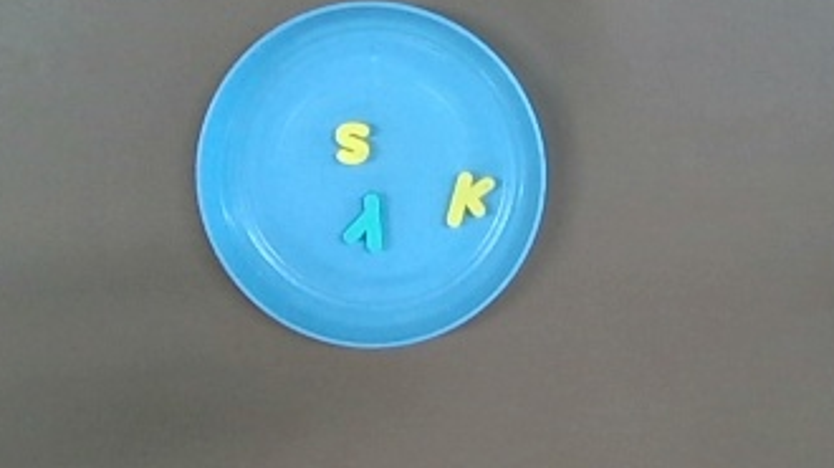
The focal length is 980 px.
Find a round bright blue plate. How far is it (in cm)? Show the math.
Position in the image: (269, 249)
Edges: (195, 174), (547, 174)
Size in pixels = 547 − 195 = 352 px
Actual size ≈ 20.0 cm
Depth = focal length × actual size ÷ size in pixels = 980 × 20.0 ÷ 352 = 55.7 cm
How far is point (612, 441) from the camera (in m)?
0.597
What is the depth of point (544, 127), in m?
0.578
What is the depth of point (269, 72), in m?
0.560
